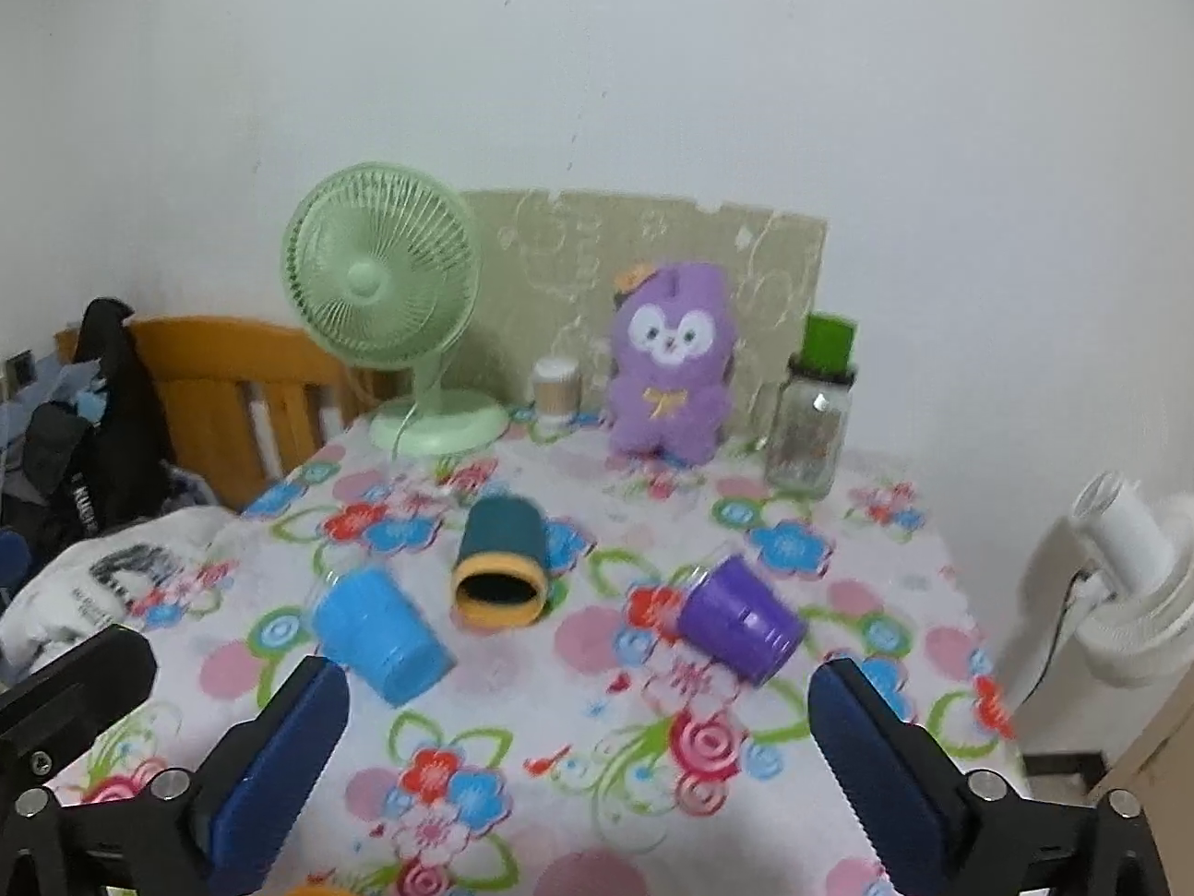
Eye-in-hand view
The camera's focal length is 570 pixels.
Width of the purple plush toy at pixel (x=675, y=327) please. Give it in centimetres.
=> That'd be about 12.7 cm.
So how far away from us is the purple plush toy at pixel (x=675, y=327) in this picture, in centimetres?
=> The depth is 59.5 cm.
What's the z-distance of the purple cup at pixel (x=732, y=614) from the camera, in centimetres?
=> Around 35.4 cm.
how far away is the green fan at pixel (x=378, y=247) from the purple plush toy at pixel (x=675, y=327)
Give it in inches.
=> Approximately 12.7 in.
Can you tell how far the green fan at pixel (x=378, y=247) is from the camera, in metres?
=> Somewhere near 0.478 m.
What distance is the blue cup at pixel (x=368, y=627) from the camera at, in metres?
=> It's 0.330 m away.
